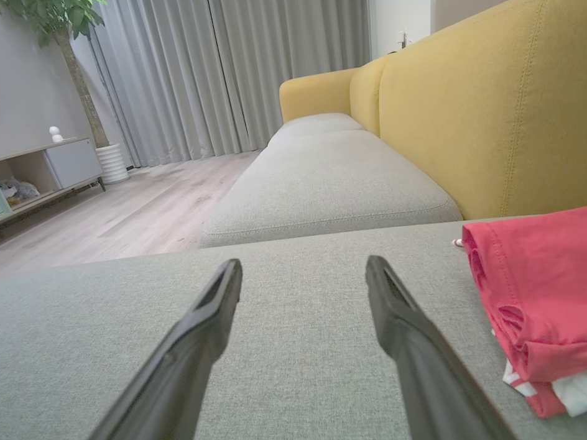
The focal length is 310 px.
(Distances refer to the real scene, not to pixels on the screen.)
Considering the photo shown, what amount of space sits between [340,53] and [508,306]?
3.638 meters

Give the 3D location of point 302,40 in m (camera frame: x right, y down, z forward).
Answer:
(0.095, -1.858, 3.302)

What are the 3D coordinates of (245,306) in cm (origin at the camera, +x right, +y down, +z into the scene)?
(-4.7, 8.4, 29.1)

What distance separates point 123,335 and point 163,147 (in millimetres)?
3860

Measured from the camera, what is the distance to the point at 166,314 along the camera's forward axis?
30.2 centimetres

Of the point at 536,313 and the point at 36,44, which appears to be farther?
the point at 36,44

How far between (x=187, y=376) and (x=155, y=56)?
4.058 meters

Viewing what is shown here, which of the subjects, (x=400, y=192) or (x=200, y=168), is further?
(x=200, y=168)

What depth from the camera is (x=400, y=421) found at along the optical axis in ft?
0.559

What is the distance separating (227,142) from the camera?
12.175ft

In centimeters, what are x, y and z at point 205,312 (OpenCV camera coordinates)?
(-2.4, 2.5, 8.2)

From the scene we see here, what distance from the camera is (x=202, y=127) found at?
12.003ft

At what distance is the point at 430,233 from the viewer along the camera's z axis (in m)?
0.395

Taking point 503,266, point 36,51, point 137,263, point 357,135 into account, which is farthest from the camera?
point 36,51

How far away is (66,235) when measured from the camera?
6.067ft

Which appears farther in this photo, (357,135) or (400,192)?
(357,135)

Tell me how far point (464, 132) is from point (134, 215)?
1955 millimetres

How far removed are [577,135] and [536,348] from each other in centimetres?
47.1

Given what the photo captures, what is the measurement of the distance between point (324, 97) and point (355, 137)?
5.089 feet

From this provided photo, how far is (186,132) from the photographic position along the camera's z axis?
12.094ft

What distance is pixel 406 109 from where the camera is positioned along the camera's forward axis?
1.022 metres

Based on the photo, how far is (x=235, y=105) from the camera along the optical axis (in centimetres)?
355.9

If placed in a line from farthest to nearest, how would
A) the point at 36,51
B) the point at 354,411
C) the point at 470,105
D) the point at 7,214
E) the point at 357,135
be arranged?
the point at 36,51
the point at 7,214
the point at 357,135
the point at 470,105
the point at 354,411
